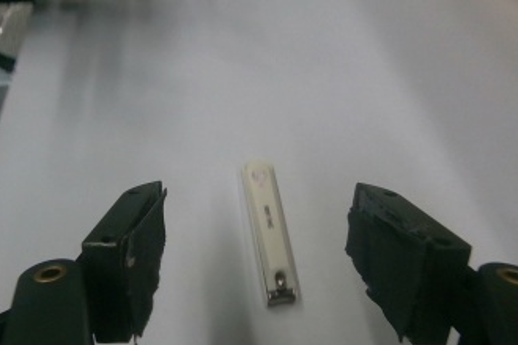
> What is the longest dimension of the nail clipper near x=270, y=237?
6.9 centimeters, roughly.
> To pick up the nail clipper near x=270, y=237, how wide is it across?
Somewhere near 1.5 centimeters.
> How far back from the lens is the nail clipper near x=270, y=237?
It's 14.7 centimeters away.
